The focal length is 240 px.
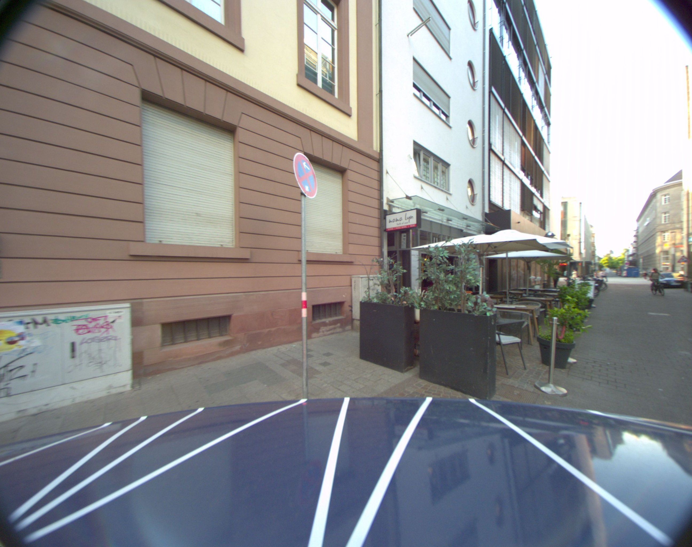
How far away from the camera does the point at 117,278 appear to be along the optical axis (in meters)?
3.24

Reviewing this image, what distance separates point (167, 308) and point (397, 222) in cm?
548

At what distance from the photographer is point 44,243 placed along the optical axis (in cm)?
284

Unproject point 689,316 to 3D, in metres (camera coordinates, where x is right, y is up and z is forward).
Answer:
(13.02, -1.52, 9.25)

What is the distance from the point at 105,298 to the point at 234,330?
173 cm

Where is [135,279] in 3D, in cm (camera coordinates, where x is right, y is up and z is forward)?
(-293, -5, 336)

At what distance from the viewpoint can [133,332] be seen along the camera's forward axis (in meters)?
3.32

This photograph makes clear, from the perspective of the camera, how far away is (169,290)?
12.0 feet

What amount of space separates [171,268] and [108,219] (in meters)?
0.92

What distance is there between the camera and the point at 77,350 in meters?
2.76

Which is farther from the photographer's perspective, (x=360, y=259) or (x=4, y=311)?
(x=360, y=259)

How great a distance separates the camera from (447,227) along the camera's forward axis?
999cm

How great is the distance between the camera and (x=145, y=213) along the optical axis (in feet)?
12.0

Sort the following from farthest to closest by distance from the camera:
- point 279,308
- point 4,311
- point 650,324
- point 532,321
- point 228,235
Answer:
point 650,324
point 532,321
point 279,308
point 228,235
point 4,311

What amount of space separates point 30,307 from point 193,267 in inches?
65.2

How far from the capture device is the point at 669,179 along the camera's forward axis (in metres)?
48.1

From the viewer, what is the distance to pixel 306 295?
531 centimetres

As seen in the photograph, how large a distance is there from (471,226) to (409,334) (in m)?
10.1

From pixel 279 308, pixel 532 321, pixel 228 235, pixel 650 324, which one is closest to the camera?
pixel 228 235

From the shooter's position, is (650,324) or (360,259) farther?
(650,324)

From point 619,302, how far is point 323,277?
55.7 ft

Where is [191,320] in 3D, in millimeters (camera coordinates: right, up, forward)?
(-2438, -697, 3787)

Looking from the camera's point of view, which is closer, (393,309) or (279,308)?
(393,309)
